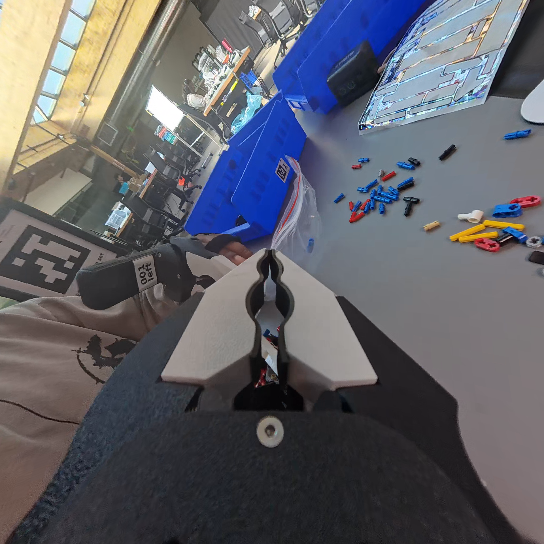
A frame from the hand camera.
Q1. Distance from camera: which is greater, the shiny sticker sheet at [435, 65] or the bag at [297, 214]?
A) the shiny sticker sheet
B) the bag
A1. A

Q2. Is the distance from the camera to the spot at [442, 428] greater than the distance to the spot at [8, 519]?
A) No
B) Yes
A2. A

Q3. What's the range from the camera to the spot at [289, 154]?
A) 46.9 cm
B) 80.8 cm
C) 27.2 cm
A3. A

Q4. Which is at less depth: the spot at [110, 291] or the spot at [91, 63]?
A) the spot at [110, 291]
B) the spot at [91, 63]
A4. A

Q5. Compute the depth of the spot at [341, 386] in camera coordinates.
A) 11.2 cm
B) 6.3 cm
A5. B

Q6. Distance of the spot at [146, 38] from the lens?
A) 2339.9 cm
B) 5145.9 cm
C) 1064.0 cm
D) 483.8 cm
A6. D

